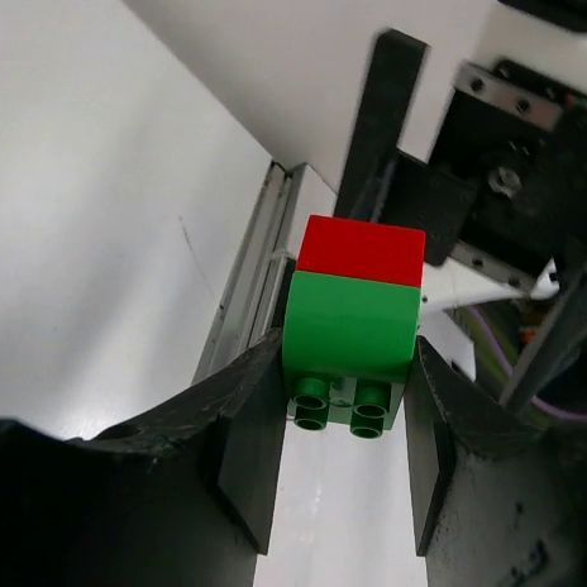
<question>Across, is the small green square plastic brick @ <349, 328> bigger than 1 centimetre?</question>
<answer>Yes</answer>
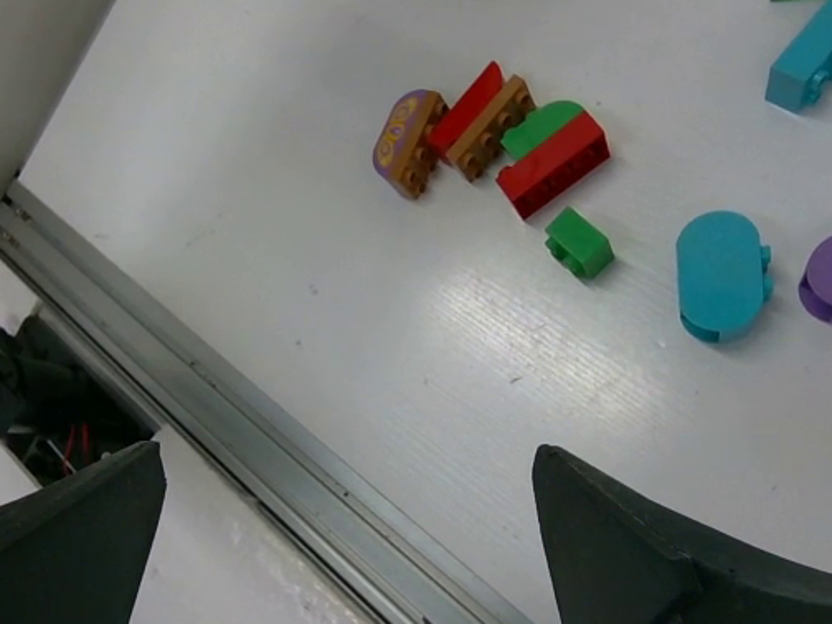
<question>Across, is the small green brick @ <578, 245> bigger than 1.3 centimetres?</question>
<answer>Yes</answer>
